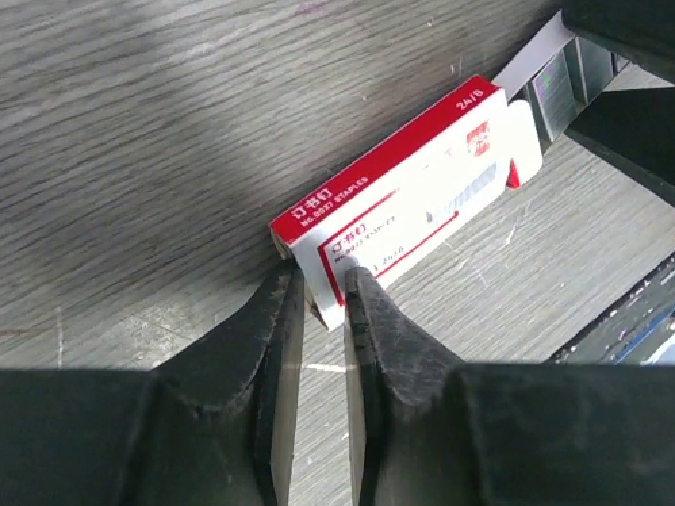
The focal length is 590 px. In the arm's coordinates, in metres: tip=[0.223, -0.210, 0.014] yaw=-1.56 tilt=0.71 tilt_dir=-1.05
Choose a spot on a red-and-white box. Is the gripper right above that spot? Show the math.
Red-and-white box: at (380, 214)
Spot straight below the gripper: (306, 264)
Gap right in the picture: about 0.012 m
Gap up in the picture: about 0.018 m
Picture right, in the arm's axes = (cos(yaw), sin(yaw)) = (cos(-1.56), sin(-1.56)) = (0.011, -1.000)
Picture up, in the arm's axes = (-sin(yaw), cos(yaw)) = (1.000, 0.011)
Move = gap right * picture right + gap up * picture up = 0.012 * (0.011, -1.000) + 0.018 * (1.000, 0.011) = (0.018, -0.012) m
Target = tip + move = (0.223, -0.210) + (0.018, -0.012) = (0.241, -0.222) m
Distance to move = sqrt(0.018^2 + (-0.012)^2) = 0.022 m
Lined up (within 0.02 m)? 0.022 >= 0.02, so no
